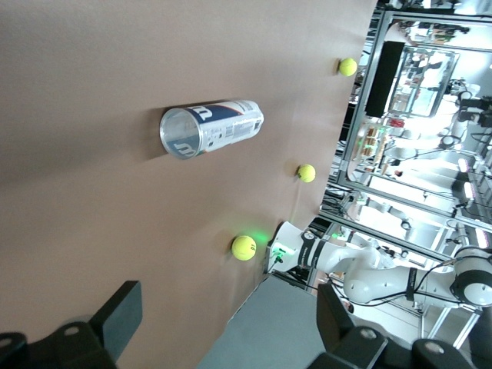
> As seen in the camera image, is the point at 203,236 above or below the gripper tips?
Above.
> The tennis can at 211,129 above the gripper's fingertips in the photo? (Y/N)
Y.
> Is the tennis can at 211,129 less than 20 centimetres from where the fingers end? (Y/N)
N.
